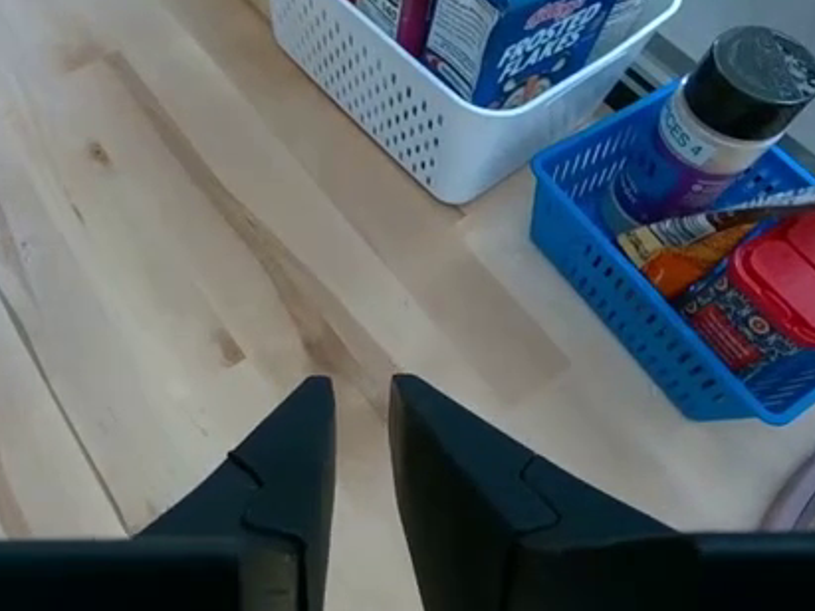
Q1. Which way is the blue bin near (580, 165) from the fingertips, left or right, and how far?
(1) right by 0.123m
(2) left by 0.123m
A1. (1)

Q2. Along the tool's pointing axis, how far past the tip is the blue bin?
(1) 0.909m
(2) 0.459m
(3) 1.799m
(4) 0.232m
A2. (4)

